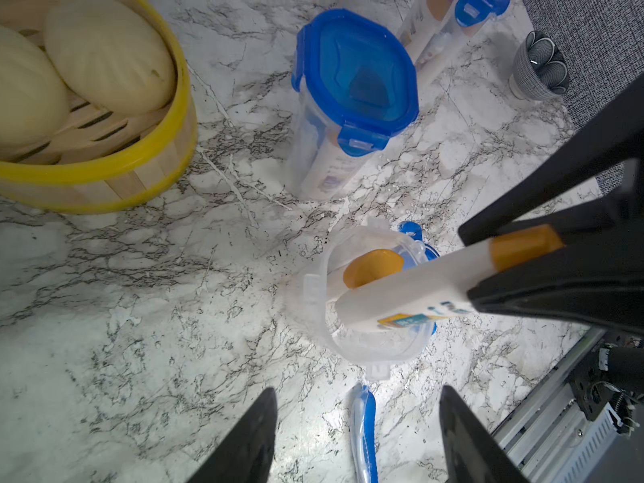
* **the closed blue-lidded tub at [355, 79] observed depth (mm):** 173
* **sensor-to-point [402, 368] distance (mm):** 291
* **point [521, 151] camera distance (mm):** 439
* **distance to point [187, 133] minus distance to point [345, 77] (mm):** 70
